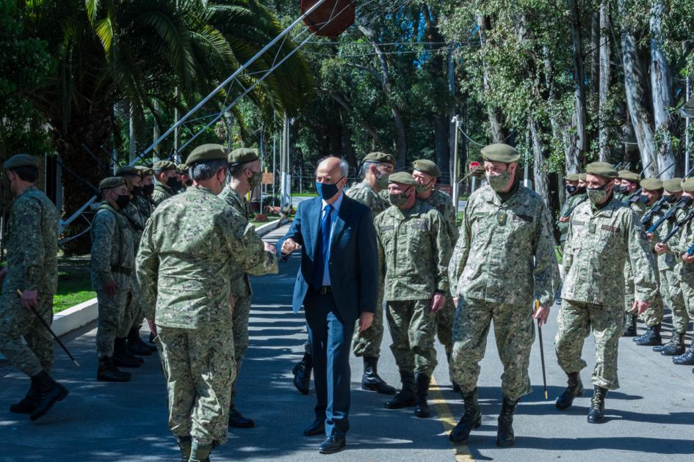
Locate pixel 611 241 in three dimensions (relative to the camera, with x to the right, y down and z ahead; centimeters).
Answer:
(223, 9, 714)

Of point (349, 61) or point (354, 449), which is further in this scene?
point (349, 61)

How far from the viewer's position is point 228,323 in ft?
17.0

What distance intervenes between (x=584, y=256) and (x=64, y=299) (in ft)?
26.3

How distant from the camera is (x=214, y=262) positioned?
509 cm

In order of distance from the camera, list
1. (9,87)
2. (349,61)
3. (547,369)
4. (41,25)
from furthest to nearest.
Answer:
(349,61) > (41,25) > (9,87) > (547,369)

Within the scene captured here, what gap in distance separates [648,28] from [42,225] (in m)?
16.2

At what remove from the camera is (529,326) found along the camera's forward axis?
6227 millimetres

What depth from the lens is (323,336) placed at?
19.7 feet

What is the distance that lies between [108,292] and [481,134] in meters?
60.8

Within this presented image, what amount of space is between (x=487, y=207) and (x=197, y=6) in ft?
38.0

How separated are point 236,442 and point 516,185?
9.16 feet

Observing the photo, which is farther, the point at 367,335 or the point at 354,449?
the point at 367,335

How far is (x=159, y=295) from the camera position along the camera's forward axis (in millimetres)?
5133

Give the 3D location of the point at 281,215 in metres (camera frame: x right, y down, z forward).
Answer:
(-2.87, -0.66, 37.28)

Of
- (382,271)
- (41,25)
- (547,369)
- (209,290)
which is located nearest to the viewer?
(209,290)

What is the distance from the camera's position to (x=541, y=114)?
22.2m

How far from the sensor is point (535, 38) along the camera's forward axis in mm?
22234

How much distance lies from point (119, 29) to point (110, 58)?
1746 mm

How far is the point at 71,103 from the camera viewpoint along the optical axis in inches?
690

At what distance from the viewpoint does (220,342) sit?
511 cm

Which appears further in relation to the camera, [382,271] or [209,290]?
[382,271]

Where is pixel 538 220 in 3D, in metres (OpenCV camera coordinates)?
(1.41, -0.08, 6.21)
